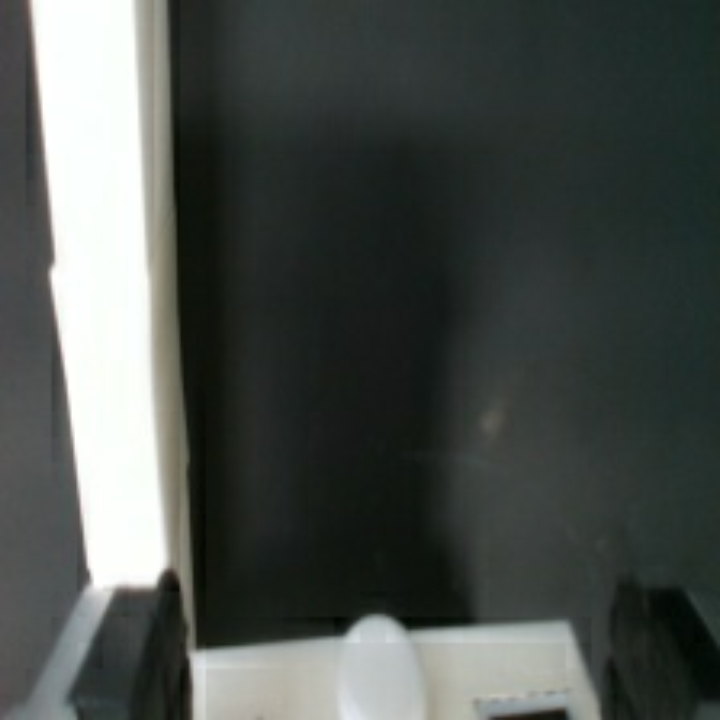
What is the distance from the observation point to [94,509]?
0.446 ft

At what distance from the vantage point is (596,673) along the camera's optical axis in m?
0.22

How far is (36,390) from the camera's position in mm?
158

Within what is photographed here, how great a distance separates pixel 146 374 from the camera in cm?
12.9

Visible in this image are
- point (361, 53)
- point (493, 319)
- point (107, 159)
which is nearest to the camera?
point (107, 159)

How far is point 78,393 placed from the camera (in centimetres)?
12.7

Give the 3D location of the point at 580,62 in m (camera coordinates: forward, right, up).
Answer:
(0.151, 0.064, 0.049)

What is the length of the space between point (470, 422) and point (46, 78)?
135 mm

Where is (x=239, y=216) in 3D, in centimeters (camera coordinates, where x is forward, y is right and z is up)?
(15.2, -3.8, 2.3)

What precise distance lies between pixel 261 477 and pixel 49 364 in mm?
68

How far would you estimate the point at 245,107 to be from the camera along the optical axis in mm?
144

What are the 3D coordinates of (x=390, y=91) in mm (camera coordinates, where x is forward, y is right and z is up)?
(147, 7, 43)

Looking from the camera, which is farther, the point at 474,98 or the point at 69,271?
the point at 474,98

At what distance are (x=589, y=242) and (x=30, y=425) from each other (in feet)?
0.60

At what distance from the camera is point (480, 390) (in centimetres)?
17.6

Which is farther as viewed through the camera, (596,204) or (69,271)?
(596,204)

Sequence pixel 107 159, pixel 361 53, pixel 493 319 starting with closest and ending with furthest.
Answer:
1. pixel 107 159
2. pixel 361 53
3. pixel 493 319

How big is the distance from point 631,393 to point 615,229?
0.04m

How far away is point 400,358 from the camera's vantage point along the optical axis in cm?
16.9

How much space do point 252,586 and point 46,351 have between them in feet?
0.26

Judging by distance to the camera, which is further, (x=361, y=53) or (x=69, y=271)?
(x=361, y=53)

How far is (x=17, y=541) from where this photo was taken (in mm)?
171

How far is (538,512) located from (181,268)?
13.6 centimetres
